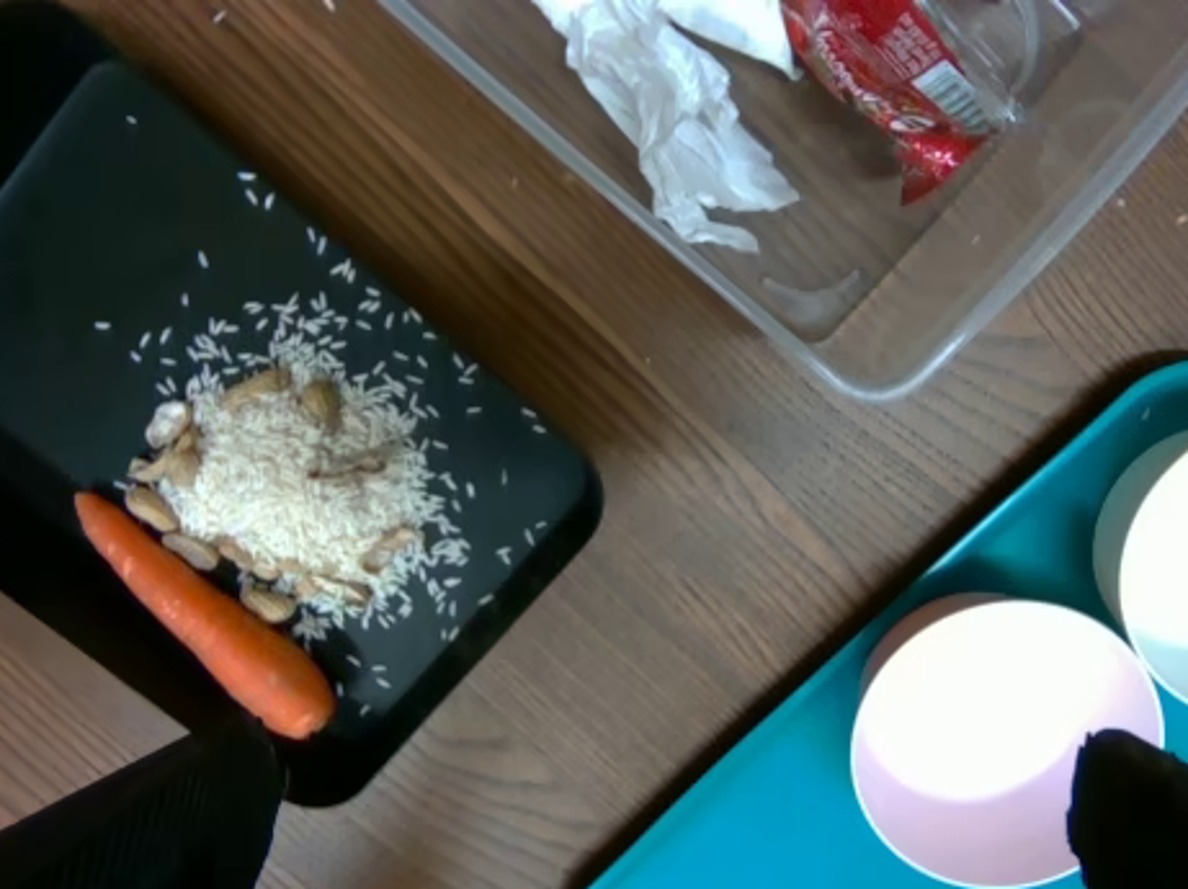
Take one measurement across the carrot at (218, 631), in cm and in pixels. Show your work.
Actual size ≈ 12.7 cm
Endpoints: (79, 514), (325, 722)
Size in pixels = √((325 − 79)² + (722 − 514)²) = 322 px
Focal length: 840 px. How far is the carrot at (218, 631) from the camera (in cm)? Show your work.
Depth = focal length × actual size ÷ size in pixels = 840 × 12.7 ÷ 322 = 33.1 cm
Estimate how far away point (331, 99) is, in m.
0.316
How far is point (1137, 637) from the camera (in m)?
0.334
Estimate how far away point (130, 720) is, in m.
0.363
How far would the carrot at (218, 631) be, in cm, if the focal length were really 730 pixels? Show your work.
Depth = focal length × actual size ÷ size in pixels = 730 × 12.7 ÷ 322 = 28.8 cm
